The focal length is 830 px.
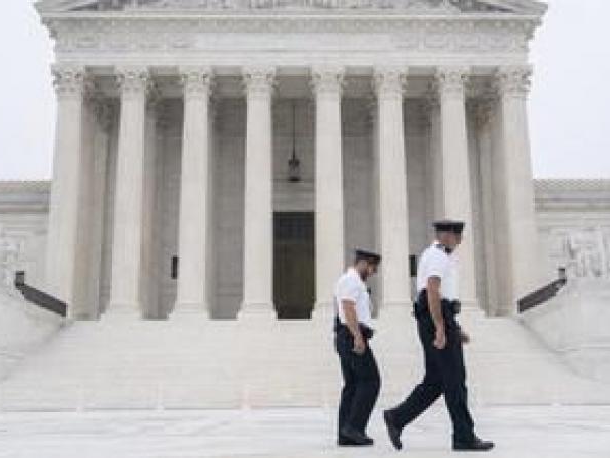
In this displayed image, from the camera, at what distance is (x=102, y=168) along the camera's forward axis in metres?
41.1

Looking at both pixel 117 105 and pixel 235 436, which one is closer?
pixel 235 436

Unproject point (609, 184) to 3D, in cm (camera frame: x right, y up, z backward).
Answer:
(1693, 246, -4651)

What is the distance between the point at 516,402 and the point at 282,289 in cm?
2234

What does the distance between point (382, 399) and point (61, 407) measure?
9.05m

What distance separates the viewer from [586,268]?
29762 millimetres

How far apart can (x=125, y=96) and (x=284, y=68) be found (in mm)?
7367

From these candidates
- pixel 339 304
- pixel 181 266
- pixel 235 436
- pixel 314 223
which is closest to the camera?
pixel 339 304

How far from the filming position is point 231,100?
4376 cm

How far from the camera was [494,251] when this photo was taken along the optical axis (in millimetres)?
40941

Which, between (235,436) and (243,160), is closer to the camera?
(235,436)

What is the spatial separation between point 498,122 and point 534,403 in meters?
19.5

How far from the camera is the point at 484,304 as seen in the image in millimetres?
41248

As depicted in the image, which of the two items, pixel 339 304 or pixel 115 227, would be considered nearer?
pixel 339 304

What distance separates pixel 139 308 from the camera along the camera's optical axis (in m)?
36.0

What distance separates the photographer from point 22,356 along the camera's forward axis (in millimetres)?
29446

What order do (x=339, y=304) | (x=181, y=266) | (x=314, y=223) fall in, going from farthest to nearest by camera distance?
(x=314, y=223), (x=181, y=266), (x=339, y=304)

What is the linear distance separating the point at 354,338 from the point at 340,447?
123 centimetres

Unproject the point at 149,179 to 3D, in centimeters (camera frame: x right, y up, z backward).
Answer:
(-760, 242, -4068)

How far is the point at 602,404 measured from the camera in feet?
78.5

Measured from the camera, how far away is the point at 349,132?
44.5m

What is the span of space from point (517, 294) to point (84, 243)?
19.8 meters

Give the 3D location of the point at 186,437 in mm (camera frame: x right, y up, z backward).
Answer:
(-1625, -2853, -11401)
